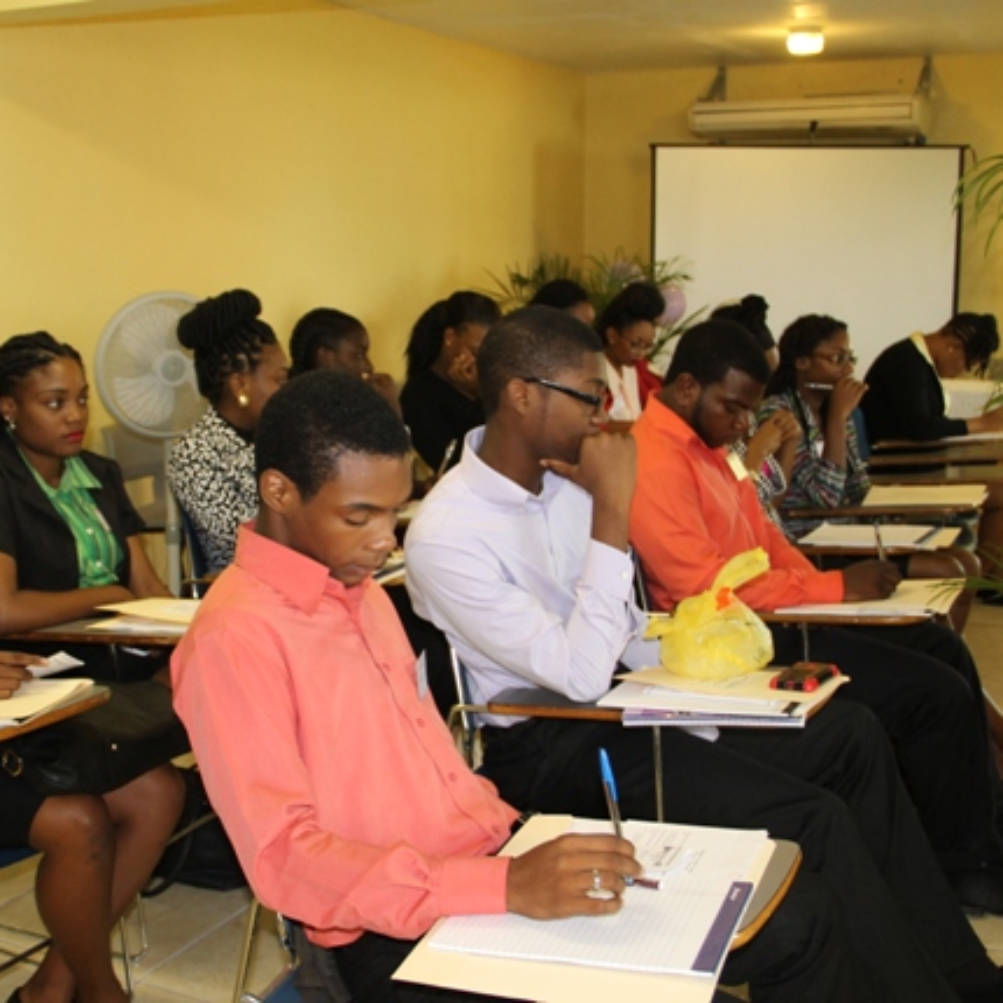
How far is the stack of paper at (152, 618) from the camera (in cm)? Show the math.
Edges: (89, 623), (190, 623)
Real span ≈ 21.6 cm
Apparent span = 190 − 89 = 101 px
Focal length ≈ 1400 px
Depth = focal length × real span ÷ apparent span = 1400 × 21.6 ÷ 101 = 299.4 cm
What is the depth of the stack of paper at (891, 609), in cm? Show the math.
Edges: (775, 610), (953, 604)
Real span ≈ 37.9 cm
Apparent span = √((953 − 775)² + (610 − 604)²) = 178 px
Depth = focal length × real span ÷ apparent span = 1400 × 37.9 ÷ 178 = 298.1 cm
